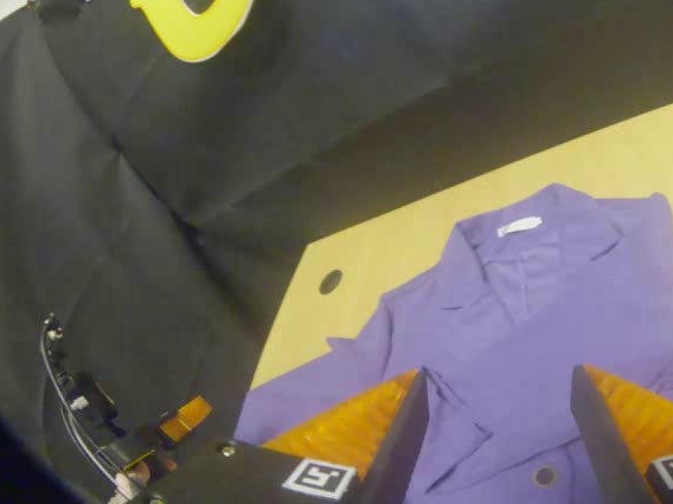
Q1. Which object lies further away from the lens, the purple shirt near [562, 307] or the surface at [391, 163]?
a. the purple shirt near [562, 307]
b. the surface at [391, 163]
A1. b. the surface at [391, 163]

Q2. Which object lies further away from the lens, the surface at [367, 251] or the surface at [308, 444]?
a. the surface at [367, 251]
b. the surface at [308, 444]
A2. a. the surface at [367, 251]

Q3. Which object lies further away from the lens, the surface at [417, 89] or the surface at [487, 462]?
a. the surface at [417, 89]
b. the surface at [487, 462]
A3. a. the surface at [417, 89]

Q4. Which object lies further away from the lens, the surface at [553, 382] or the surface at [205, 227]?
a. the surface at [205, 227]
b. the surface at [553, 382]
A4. a. the surface at [205, 227]

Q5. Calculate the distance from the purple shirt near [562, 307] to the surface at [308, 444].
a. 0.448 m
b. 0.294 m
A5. b. 0.294 m

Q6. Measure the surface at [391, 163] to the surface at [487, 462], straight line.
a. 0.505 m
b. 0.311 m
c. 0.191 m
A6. a. 0.505 m

